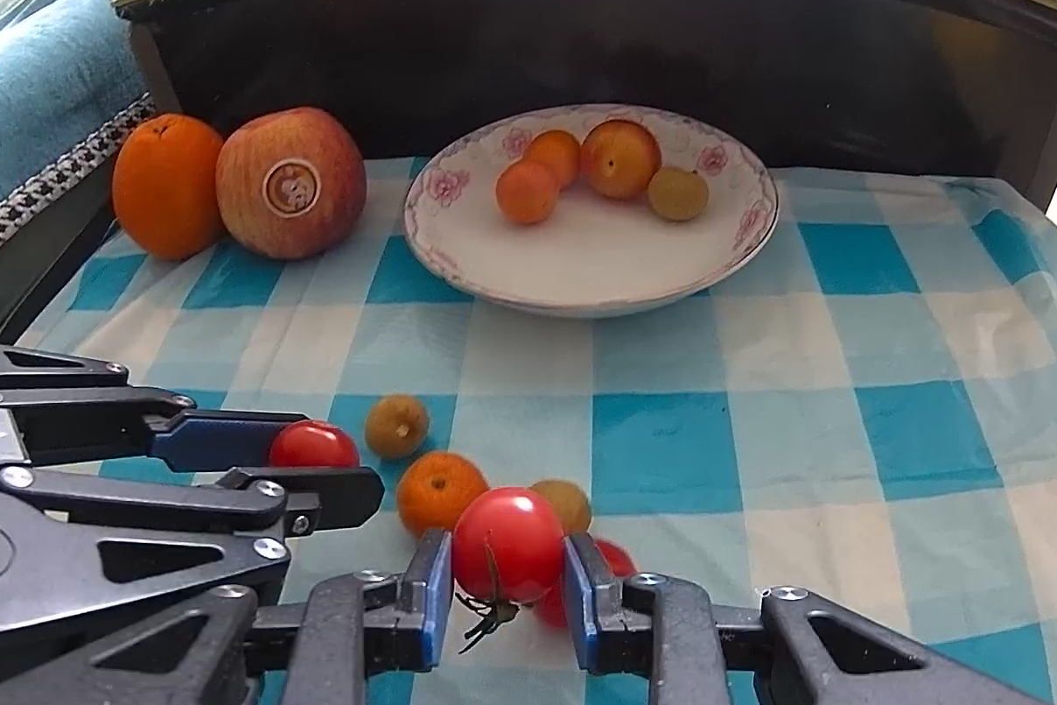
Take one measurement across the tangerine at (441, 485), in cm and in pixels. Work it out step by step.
Real span ≈ 3.2 cm
Edges: (405, 527), (465, 458)
Apparent span = sqrt((465 - 405)^2 + (527 - 458)^2) = 91 px
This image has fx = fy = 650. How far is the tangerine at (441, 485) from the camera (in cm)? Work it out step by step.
Distance = focal length * real span / apparent span = 650 * 3.2 / 91 = 22.9 cm
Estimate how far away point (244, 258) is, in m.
0.351
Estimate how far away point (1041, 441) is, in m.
0.204
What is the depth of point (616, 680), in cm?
19.1
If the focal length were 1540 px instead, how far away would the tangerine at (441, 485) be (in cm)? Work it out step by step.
Distance = focal length * real span / apparent span = 1540 * 3.2 / 91 = 54.2 cm
